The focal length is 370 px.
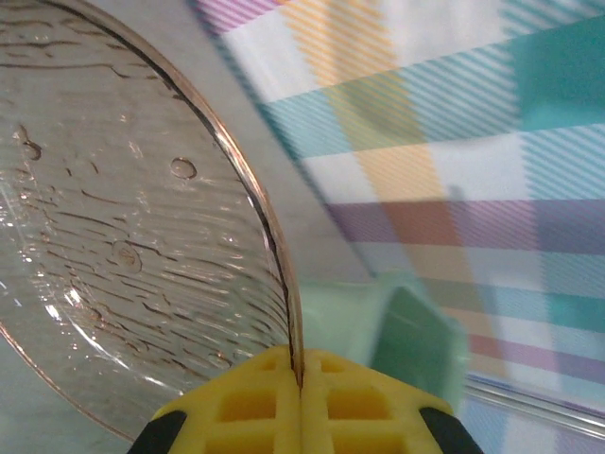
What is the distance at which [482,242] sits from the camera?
0.466 m

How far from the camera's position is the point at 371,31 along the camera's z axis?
317 millimetres

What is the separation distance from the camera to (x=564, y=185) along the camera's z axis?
0.350 metres

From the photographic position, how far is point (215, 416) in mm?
63

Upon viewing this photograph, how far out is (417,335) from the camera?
1.467 ft

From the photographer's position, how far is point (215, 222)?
107 millimetres

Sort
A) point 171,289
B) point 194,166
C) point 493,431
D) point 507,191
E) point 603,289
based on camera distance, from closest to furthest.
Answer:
point 194,166
point 171,289
point 507,191
point 603,289
point 493,431

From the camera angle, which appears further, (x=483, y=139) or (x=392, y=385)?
(x=483, y=139)

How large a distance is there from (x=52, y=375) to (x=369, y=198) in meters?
0.409

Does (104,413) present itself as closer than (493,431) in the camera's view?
Yes

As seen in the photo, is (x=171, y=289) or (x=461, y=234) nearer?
(x=171, y=289)

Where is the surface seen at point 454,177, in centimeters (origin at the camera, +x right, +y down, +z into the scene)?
(17.1, -5.5, 40.4)

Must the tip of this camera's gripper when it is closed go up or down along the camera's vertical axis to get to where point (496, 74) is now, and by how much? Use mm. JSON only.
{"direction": "up", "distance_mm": 160}

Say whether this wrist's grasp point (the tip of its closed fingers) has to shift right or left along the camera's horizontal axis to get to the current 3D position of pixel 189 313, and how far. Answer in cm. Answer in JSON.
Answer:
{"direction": "left", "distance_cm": 3.7}

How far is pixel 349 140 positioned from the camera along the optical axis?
43.0 cm

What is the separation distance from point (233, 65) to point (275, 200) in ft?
0.523

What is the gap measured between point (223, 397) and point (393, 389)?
0.104ft

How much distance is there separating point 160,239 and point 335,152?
0.362 m

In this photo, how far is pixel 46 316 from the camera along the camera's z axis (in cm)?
15.2

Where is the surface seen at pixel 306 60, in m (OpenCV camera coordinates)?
(0.010, -0.168, 0.369)

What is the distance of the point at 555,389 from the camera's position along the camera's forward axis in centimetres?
69.5

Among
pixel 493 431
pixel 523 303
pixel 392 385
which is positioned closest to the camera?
pixel 392 385

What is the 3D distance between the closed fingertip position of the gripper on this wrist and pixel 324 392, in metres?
0.025

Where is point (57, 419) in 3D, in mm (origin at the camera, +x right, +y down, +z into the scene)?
(-185, 148, 284)

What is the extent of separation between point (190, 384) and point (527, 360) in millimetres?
712

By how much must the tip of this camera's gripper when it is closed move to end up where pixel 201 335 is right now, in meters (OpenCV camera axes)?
(-0.033, 0.001, 0.032)

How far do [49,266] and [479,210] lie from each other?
416 mm
